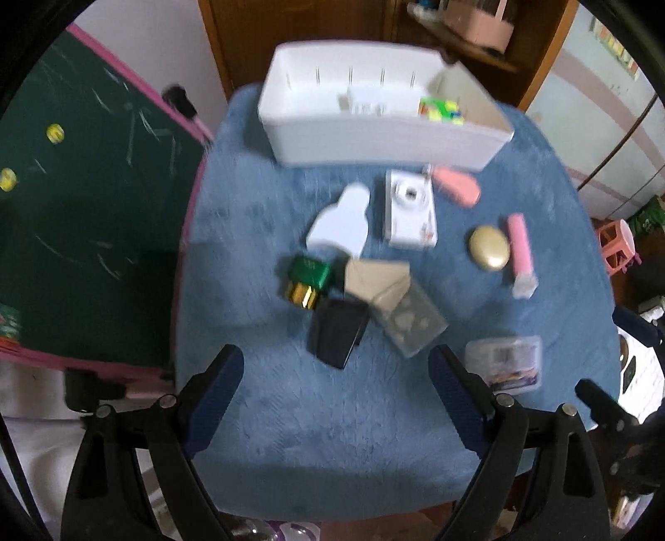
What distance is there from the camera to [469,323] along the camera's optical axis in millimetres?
234

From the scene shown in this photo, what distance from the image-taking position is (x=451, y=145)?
253 millimetres

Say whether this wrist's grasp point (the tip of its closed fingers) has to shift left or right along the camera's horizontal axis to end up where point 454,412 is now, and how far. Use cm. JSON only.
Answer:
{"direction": "right", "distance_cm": 4.6}

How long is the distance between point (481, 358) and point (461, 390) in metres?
0.16

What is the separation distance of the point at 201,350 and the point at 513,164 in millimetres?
510

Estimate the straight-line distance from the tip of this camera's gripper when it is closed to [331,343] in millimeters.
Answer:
85

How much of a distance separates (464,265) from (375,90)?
0.29 metres

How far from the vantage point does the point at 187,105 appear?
378 millimetres

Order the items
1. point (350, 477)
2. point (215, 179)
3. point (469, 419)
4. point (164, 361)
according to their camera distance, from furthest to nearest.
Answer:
point (164, 361), point (215, 179), point (350, 477), point (469, 419)

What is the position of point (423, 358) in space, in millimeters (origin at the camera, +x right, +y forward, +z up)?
(86, 224, -76)

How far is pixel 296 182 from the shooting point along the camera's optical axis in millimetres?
286

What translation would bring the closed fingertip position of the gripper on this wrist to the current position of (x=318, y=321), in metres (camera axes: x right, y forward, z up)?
(-0.013, 0.105, -0.005)

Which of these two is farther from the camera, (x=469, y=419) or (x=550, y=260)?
(x=550, y=260)

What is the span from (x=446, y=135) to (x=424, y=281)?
0.17 m

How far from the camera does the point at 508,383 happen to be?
18.5 centimetres

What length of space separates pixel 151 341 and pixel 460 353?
0.42 meters

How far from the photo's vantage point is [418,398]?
0.21 meters

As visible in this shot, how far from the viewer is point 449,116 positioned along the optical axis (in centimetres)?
26.3

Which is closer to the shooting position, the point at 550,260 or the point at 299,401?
the point at 299,401

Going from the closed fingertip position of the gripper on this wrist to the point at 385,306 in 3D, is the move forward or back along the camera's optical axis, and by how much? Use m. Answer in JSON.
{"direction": "forward", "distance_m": 0.089}

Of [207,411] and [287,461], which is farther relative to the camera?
[287,461]

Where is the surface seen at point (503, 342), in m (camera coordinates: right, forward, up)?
(0.165, 0.201, -0.062)

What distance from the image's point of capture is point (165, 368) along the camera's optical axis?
1.087 feet

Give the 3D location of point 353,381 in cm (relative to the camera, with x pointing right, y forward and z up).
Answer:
(1.9, 21.8, -9.3)

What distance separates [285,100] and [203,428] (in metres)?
0.44

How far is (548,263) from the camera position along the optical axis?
0.844 ft

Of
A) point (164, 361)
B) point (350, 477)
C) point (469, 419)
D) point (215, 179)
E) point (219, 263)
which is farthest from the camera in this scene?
point (164, 361)
